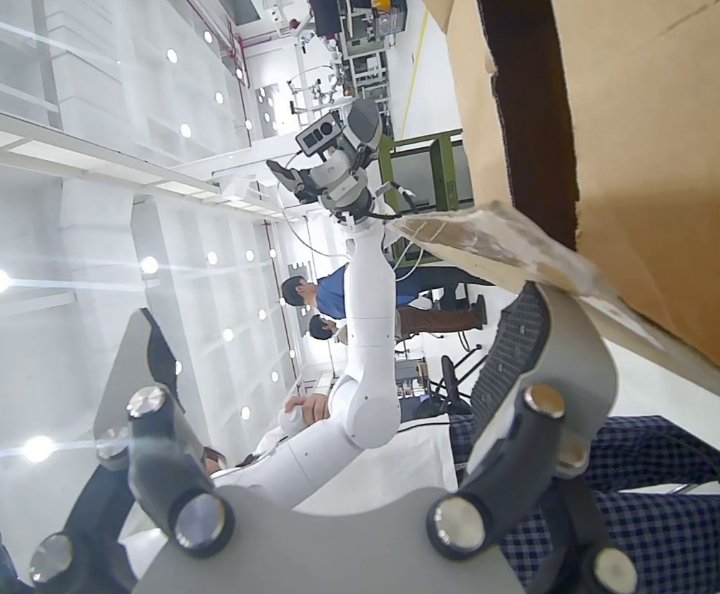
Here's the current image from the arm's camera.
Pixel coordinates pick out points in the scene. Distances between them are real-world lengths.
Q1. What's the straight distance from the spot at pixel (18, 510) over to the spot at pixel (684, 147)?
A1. 4.449 meters

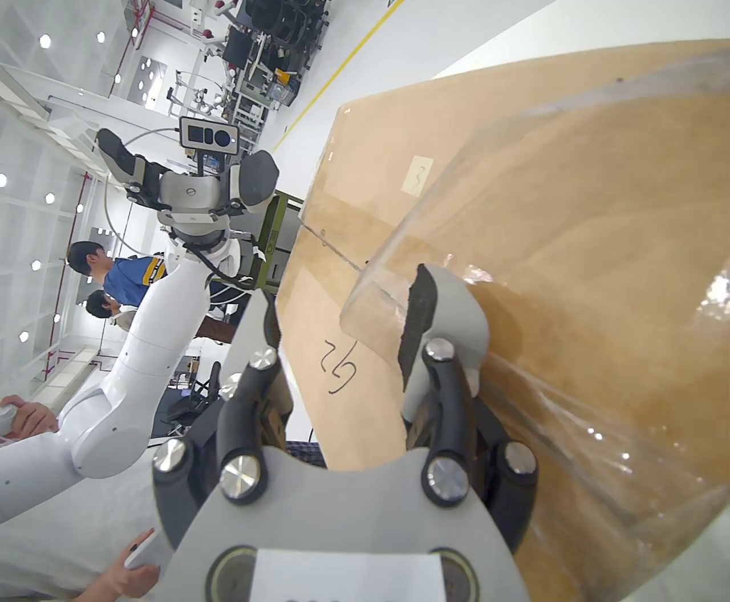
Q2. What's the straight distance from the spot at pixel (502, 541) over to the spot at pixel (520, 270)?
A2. 0.083 meters

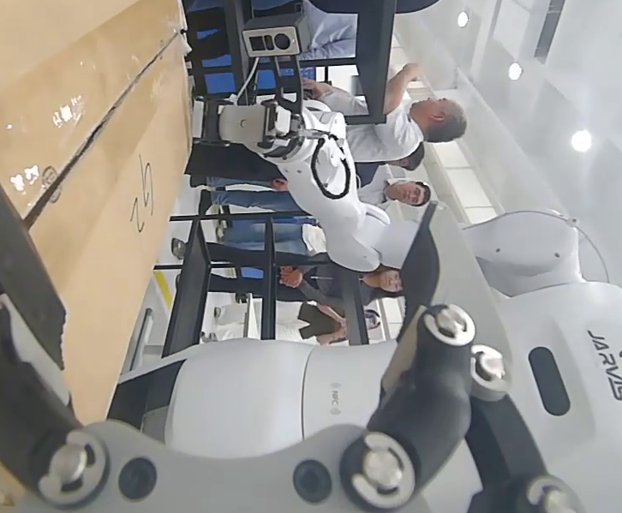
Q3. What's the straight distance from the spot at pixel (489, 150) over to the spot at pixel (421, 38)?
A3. 2.143 meters

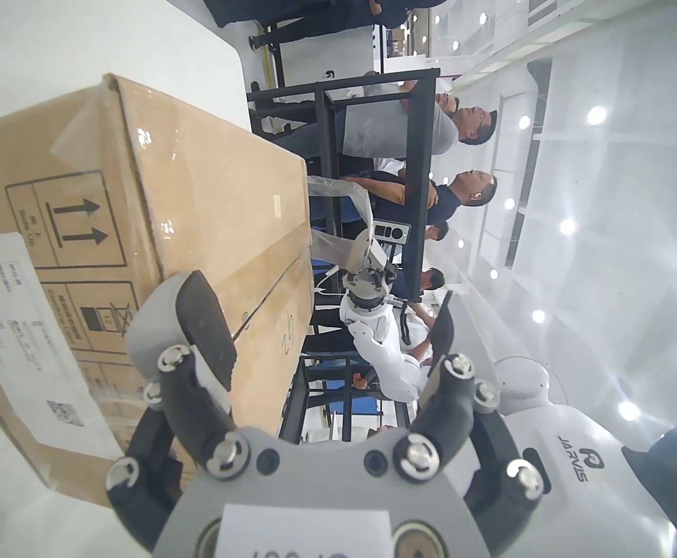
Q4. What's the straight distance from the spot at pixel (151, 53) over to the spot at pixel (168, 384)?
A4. 0.392 meters

